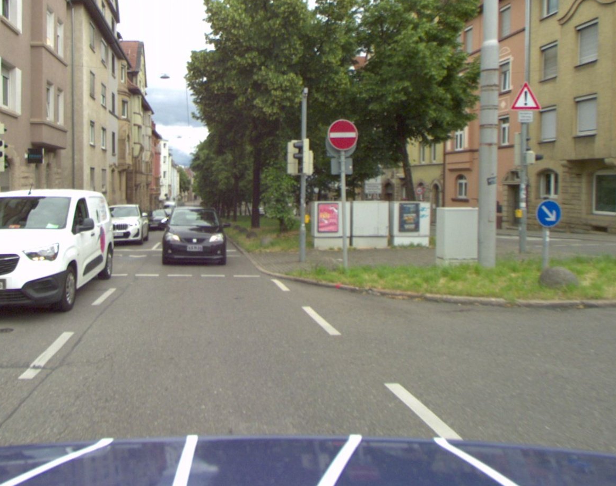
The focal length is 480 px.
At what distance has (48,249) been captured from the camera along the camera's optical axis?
5.85 meters

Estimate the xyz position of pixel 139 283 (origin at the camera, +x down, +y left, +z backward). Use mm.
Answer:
(868, 3537, -9534)

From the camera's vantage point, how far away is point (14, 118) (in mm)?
15602

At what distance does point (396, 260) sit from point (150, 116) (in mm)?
54445

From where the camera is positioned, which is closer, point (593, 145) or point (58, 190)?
point (58, 190)

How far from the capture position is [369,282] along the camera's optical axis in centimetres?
1018

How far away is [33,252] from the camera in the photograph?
5.66 m

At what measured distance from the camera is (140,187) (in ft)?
175

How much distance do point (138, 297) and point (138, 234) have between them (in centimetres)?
959

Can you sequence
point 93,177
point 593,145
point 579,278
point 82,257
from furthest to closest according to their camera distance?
1. point 93,177
2. point 593,145
3. point 579,278
4. point 82,257

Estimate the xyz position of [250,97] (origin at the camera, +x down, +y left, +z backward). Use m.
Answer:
(-5.03, 2.12, -16.34)

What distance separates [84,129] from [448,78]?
20.2 m

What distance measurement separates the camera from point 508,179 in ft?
103

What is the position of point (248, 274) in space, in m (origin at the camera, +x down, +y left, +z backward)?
(0.77, 1.59, -11.92)

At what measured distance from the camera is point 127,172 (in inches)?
1708

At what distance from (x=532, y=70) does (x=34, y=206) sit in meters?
28.6

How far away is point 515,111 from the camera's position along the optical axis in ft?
45.3

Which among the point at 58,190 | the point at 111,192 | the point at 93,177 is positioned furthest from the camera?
the point at 111,192

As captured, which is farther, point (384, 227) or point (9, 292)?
point (384, 227)

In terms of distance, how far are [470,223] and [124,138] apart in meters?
35.4

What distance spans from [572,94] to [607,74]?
2050 mm

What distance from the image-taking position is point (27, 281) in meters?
5.46
